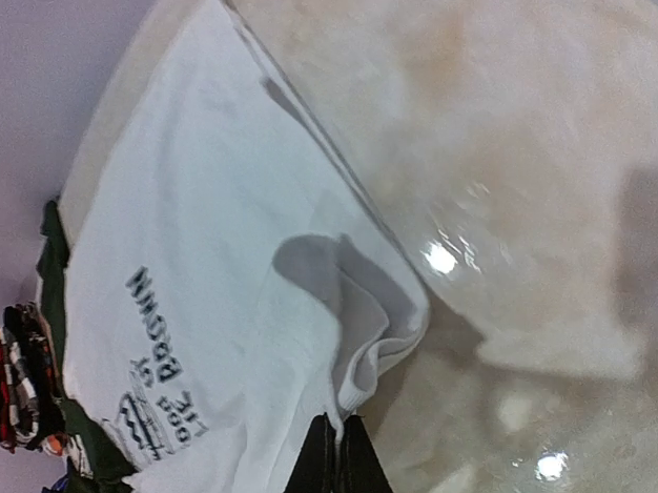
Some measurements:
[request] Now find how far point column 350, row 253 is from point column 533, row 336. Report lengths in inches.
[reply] Estimated: 3.3 in.
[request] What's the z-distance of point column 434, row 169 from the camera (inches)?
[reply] Its depth is about 5.4 in.
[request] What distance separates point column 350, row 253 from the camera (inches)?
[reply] Somewhere near 6.1 in.
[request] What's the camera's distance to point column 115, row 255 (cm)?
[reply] About 30.2 cm from the camera.
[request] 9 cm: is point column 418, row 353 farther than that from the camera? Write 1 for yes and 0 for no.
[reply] 1
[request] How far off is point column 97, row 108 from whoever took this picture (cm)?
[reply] 36.4 cm.
